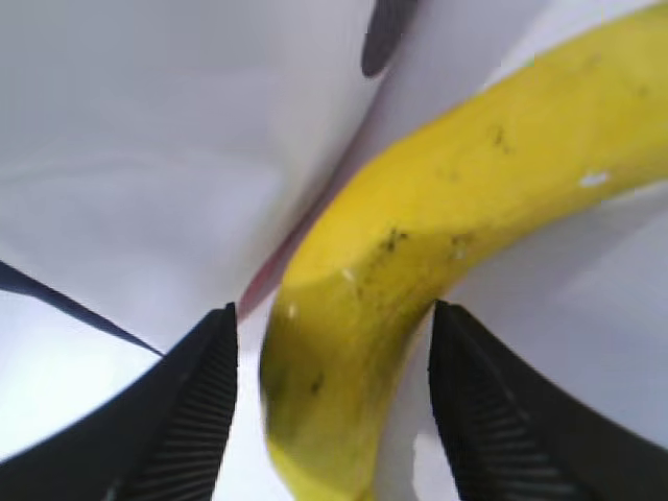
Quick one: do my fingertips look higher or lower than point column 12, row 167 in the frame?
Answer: lower
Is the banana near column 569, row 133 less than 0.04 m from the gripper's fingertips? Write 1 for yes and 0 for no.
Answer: 0
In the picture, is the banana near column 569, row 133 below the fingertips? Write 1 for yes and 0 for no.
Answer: 0
